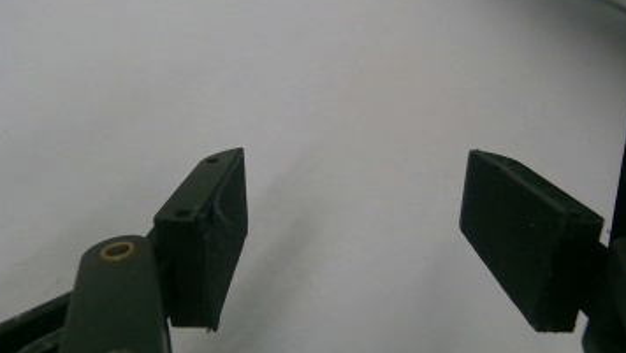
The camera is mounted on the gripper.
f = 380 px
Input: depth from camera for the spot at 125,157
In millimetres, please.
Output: 155 millimetres.
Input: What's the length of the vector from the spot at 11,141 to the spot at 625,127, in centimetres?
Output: 34.3 centimetres.
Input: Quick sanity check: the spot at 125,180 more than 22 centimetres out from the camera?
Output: No.
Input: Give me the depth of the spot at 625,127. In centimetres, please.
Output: 25.1 centimetres.
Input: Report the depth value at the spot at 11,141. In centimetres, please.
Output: 14.7 centimetres.
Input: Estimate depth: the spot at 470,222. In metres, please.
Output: 0.107 metres.
